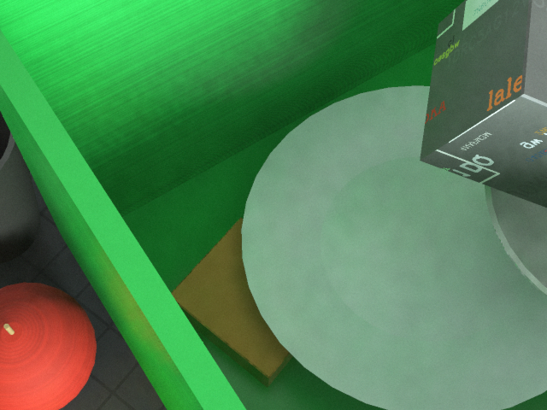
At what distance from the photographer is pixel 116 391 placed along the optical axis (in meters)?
0.44

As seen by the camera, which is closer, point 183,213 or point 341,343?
point 341,343

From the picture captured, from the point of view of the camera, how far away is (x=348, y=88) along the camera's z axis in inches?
20.64

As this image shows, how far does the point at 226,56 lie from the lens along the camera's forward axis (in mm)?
405

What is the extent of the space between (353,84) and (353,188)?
88 mm

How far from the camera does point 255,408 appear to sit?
0.43 m

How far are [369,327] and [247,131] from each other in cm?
14.4

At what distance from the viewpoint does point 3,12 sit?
0.956 ft

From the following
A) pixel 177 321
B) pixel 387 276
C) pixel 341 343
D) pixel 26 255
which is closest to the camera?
pixel 177 321

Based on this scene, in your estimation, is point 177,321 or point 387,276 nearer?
point 177,321

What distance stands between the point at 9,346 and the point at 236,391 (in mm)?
126

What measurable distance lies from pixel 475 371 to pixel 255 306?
4.78 inches

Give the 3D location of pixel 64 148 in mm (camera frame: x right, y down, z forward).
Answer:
(-67, -18, 253)

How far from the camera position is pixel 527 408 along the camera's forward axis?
44.2cm

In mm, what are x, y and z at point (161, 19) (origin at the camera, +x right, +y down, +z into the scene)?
(-49, -82, 349)

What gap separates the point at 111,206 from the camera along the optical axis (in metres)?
0.24

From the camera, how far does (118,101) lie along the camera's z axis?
0.38 meters

